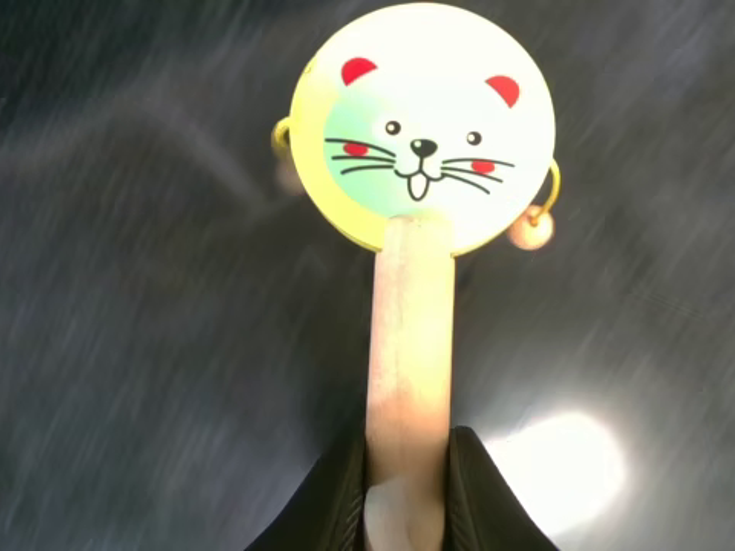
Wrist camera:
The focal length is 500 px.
> How much more distant from the viewpoint is the spot at pixel column 729, row 325 than the rattle drum at column 421, row 144? A rough figure will do. Answer in a sentence.
Relative to the rattle drum at column 421, row 144, the spot at pixel column 729, row 325 is further back by 3 in.
> what's the real distance the rattle drum at column 421, row 144 to the spot at pixel column 336, row 291
A rough figure will do. Answer in a sentence.
The estimated distance from the spot at pixel column 336, row 291 to the rattle drum at column 421, row 144 is 4 in.
> How far off is the spot at pixel column 80, row 306 from whoever took this picture? A rough figure will do. Answer in a sentence.
The spot at pixel column 80, row 306 has a depth from the camera of 8 in.
> The spot at pixel column 414, row 283 — depth? A rough figure will do. Answer in a sentence.
Looking through the camera, the spot at pixel column 414, row 283 is about 4 in away.
> Find the distance between the spot at pixel column 414, row 283 and the spot at pixel column 130, row 345. A rough figure will do. Answer in a sentence.
The straight-line distance between the spot at pixel column 414, row 283 and the spot at pixel column 130, row 345 is 6 in.
> Does the spot at pixel column 336, row 291 sit beyond the 5 in mark from the camera?
Yes.
